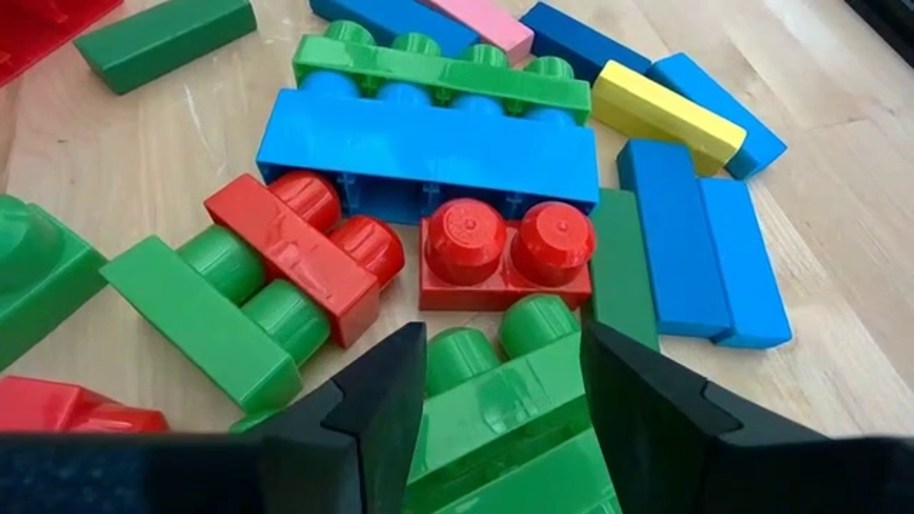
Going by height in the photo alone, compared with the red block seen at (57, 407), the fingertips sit higher.
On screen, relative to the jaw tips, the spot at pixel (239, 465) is lower.
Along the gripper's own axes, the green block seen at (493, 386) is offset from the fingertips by 0.1 cm left, 2.8 cm down and 2.1 cm forward.
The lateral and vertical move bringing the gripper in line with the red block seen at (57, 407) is 11.8 cm left and 2.4 cm down.
